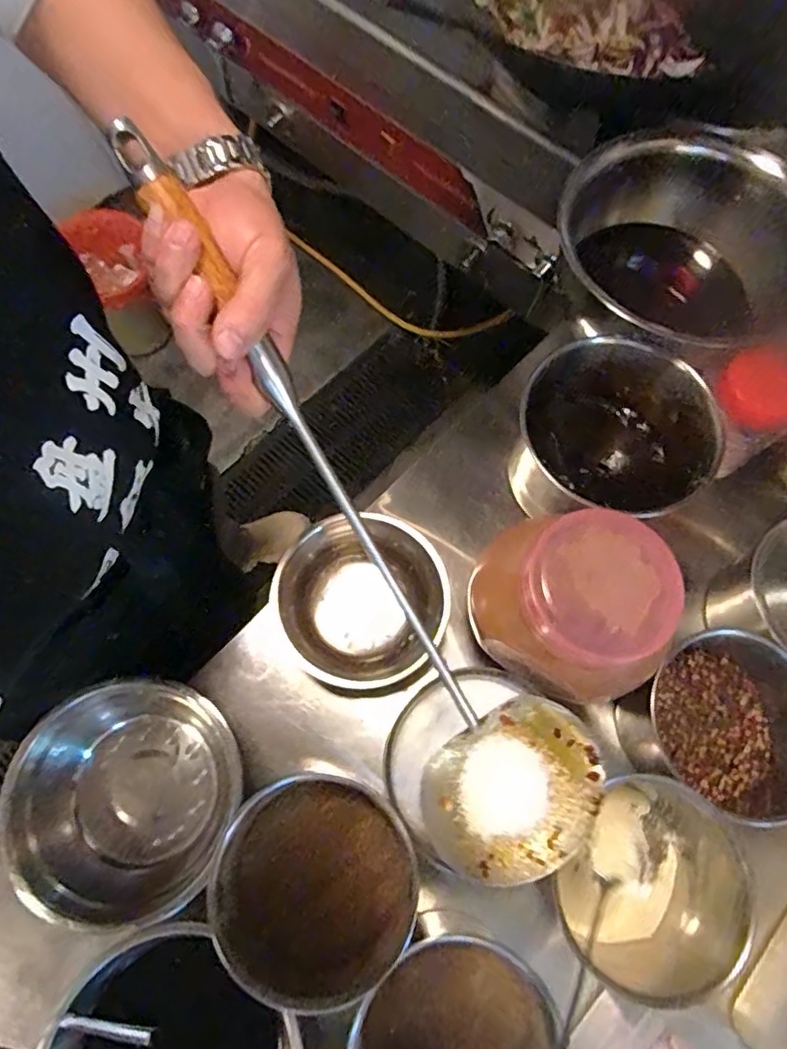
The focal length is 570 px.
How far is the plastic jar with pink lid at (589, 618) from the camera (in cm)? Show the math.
Endpoints: (467, 606), (684, 606)
True size ≈ 17.6 cm
Size in the image = 684 - 467 = 217 px
Depth = focal length * true size / size in the image = 570 * 17.6 / 217 = 46.2 cm
